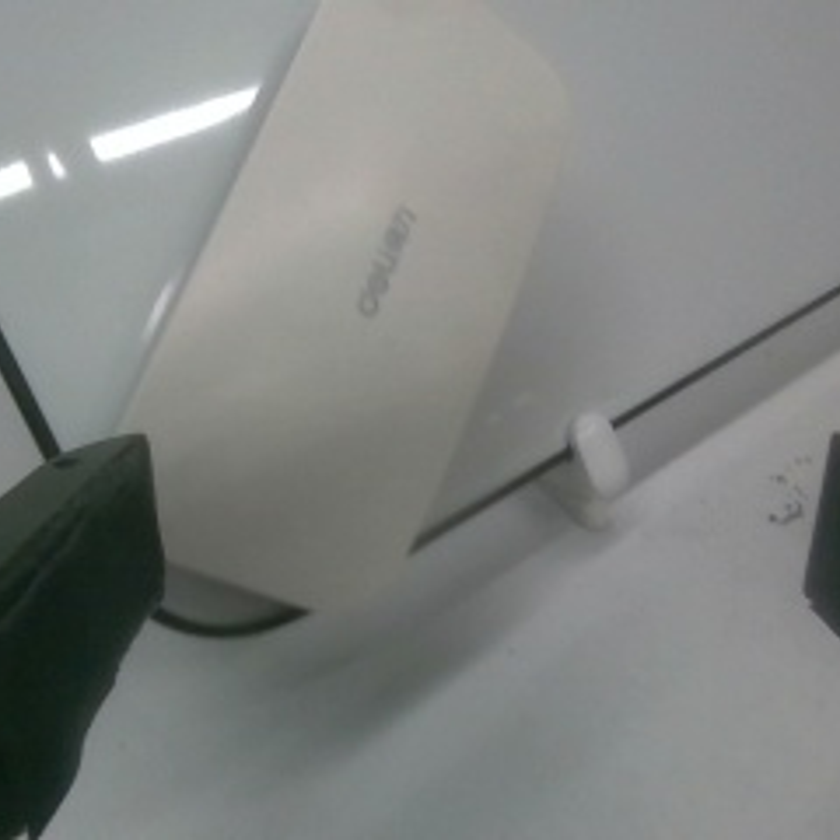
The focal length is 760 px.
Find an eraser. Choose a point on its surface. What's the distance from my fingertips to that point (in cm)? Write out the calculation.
Where the fingertips would meet: at (471, 470), depth ≈ 11.4 cm
Eraser: at (355, 316), depth ≈ 14.8 cm
Ahead = object depth - fingertip depth = 14.8 - 11.4 = 3.4 cm
Right of the fingertips ≈ -2.0 cm
Down from the fingertips ≈ -2.8 cm
Total distance = √(ahead² + right² + down²) = √(3.4² + (-2.0)² + (-2.8)²) = 4.8 cm
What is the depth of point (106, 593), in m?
0.078
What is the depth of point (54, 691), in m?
0.068
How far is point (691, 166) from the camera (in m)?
0.216
